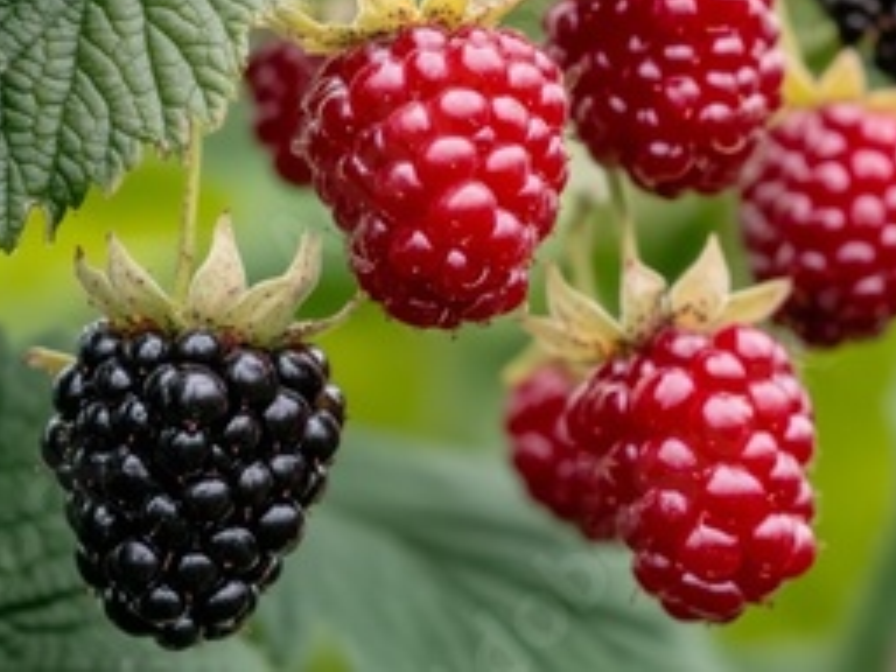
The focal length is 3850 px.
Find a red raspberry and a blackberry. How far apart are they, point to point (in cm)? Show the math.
Red raspberry: pixel (439, 166), depth ≈ 28.6 cm
Blackberry: pixel (190, 439), depth ≈ 28.6 cm
Gap in the image plane ≈ 2.7 cm
Depth gap = 28.6 - 28.6 = 0.0 cm
Straight-line distance = √(gap in the image plane² + depth gap²) = √(2.7² + 0.0²) = 2.7 cm
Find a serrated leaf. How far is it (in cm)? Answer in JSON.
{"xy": [64, 5], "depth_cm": 28.5}
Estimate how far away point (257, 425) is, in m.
0.288
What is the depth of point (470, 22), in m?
0.297
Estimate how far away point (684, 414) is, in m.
0.308
